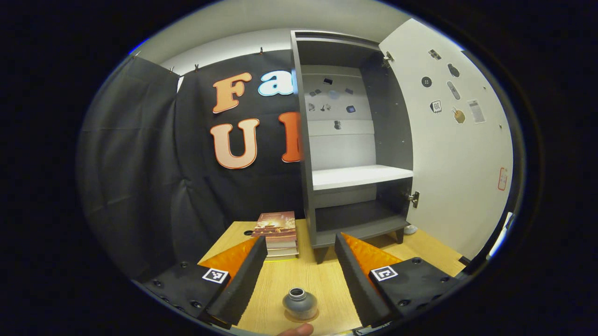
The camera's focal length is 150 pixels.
Prompt: From where the camera is, is the grey cabinet at column 355, row 140 the more distant one compared to the table at column 289, row 275? Write 1 for yes and 0 for no.
Response: 1

Prompt: What is the depth value of the spot at column 401, row 172?
Response: 40.2 cm

Prompt: Find the depth of the spot at column 275, row 60.
Response: 83.1 cm

Prompt: ok so the spot at column 280, row 281 and the spot at column 200, row 191, which one is further away from the camera in this shot
Response: the spot at column 200, row 191

Prompt: For this image, determine the depth of the spot at column 185, row 152.
Response: 81.3 cm

Prompt: What distance separates the spot at column 183, row 133 from the camera?
Response: 80.2 cm

